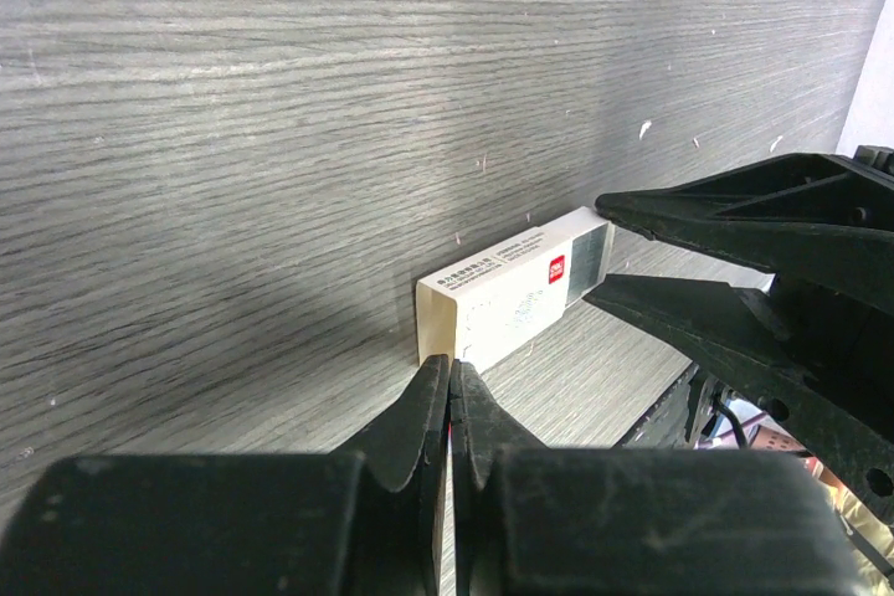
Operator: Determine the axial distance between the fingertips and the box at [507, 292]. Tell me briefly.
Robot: The approach-axis offset between the TCP and the box at [507, 292] is 18 millimetres.
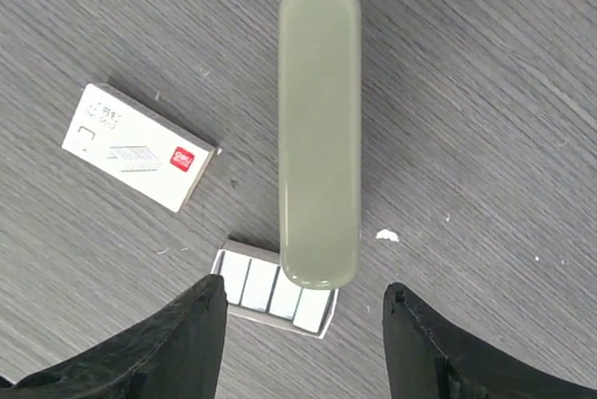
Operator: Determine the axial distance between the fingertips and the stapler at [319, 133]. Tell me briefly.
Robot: The approach-axis offset between the TCP and the stapler at [319, 133] is 53 millimetres.
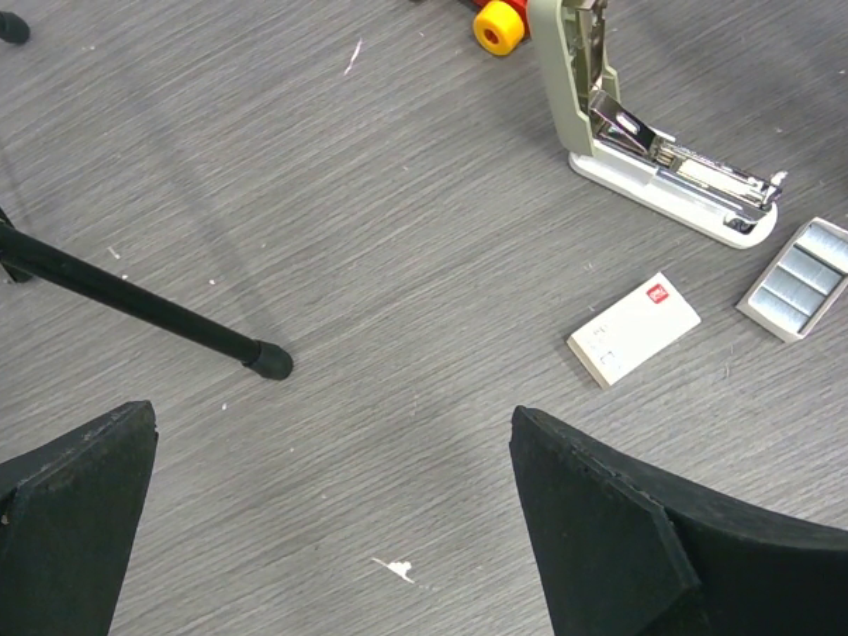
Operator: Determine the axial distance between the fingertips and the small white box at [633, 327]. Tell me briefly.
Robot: The approach-axis offset between the TCP and the small white box at [633, 327] is 113 millimetres.
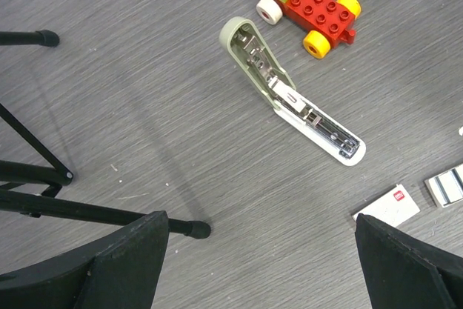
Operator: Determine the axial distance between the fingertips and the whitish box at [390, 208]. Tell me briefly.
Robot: The approach-axis offset between the TCP and the whitish box at [390, 208] is 89 millimetres.
